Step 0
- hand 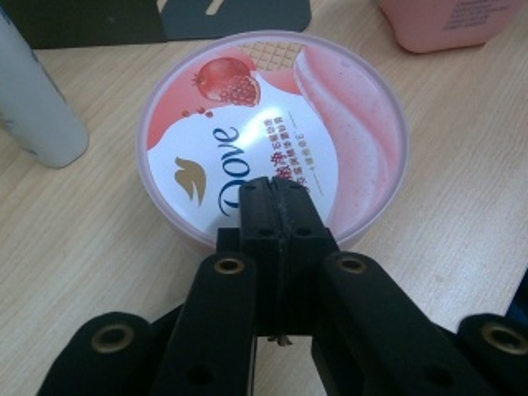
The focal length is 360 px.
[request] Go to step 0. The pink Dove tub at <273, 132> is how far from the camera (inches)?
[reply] 4.5
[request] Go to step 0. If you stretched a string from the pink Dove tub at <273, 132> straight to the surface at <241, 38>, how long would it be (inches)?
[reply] 1.9
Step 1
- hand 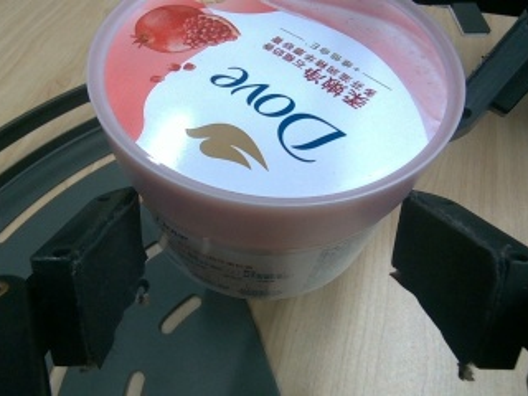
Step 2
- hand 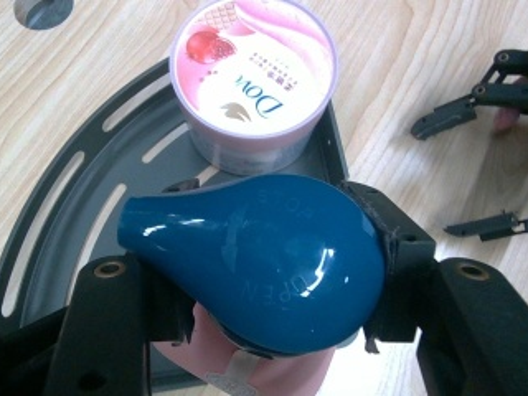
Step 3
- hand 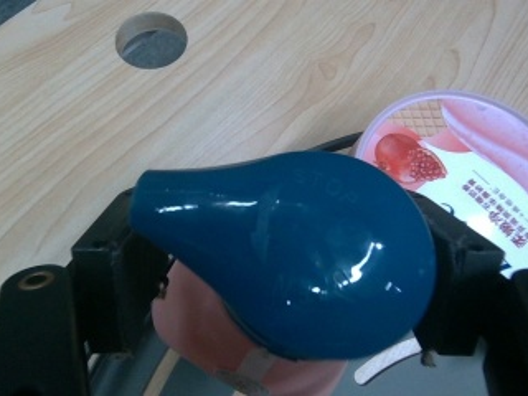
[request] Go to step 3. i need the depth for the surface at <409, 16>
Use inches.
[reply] 11.0
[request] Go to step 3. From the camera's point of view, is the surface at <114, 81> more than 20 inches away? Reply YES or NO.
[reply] NO
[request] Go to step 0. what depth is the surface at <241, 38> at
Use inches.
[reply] 5.4
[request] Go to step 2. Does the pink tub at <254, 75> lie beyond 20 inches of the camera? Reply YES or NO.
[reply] NO
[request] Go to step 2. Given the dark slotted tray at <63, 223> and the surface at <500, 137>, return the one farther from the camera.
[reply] surface at <500, 137>
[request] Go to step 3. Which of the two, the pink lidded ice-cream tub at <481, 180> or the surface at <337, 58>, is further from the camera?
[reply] surface at <337, 58>
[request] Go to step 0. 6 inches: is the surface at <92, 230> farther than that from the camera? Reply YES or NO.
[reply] YES
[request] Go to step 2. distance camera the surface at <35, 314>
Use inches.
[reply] 8.8
